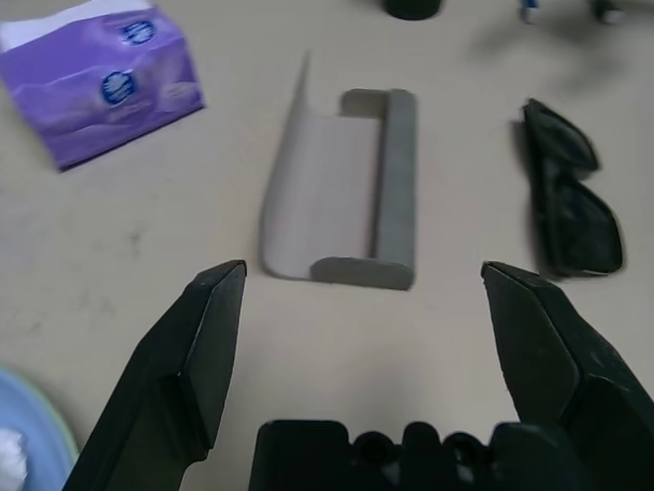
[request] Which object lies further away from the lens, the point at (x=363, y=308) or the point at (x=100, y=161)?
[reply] the point at (x=100, y=161)
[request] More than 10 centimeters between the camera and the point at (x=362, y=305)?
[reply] yes
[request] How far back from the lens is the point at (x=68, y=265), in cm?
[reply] roughly 25.3 centimeters
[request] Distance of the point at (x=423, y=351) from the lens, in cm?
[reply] roughly 21.3 centimeters
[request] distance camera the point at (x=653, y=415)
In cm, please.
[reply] roughly 6.7 centimeters
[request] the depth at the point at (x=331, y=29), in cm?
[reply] roughly 40.6 centimeters
